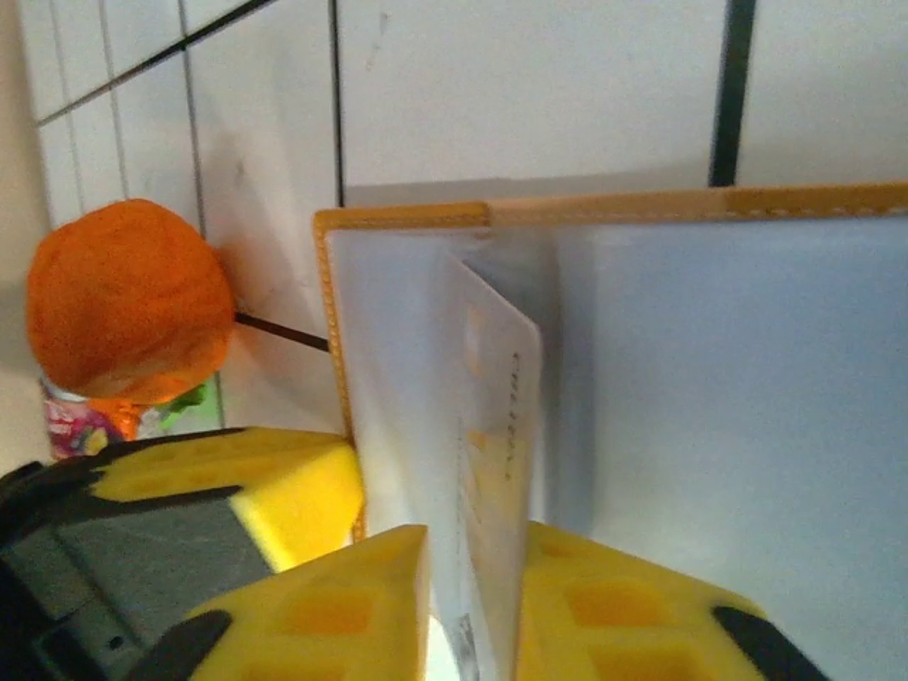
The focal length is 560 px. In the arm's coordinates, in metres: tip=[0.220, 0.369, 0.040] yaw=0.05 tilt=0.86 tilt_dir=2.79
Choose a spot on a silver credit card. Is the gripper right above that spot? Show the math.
Silver credit card: pixel (497, 410)
Spot straight below the gripper: (466, 553)
Error right in the picture: about 0.006 m
Error up in the picture: about 0.026 m
Picture right, in the arm's axes = (cos(yaw), sin(yaw)) = (cos(0.05), sin(0.05)) = (0.999, 0.050)
Picture up, in the arm's axes = (-sin(yaw), cos(yaw)) = (-0.050, 0.999)
Move = error right * picture right + error up * picture up = 0.006 * (0.999, 0.050) + 0.026 * (-0.050, 0.999) = (0.005, 0.026) m
Goal = tip + move = (0.220, 0.369) + (0.005, 0.026) = (0.225, 0.395) m
Distance to move = sqrt(0.005^2 + 0.026^2) = 0.026 m
Lined up (within 0.02 m)? 0.026 >= 0.02, so no
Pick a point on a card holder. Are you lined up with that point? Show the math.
Card holder: pixel (710, 426)
Spot straight below the gripper: (466, 553)
Error right in the picture: about 0.030 m
Error up in the picture: about 0.025 m
Picture right, in the arm's axes = (cos(yaw), sin(yaw)) = (cos(0.05), sin(0.05)) = (0.999, 0.050)
Picture up, in the arm's axes = (-sin(yaw), cos(yaw)) = (-0.050, 0.999)
Move = error right * picture right + error up * picture up = 0.030 * (0.999, 0.050) + 0.025 * (-0.050, 0.999) = (0.029, 0.026) m
Goal = tip + move = (0.220, 0.369) + (0.029, 0.026) = (0.249, 0.395) m
Distance to move = sqrt(0.029^2 + 0.026^2) = 0.039 m
Lined up (within 0.02 m)? 0.039 >= 0.02, so no
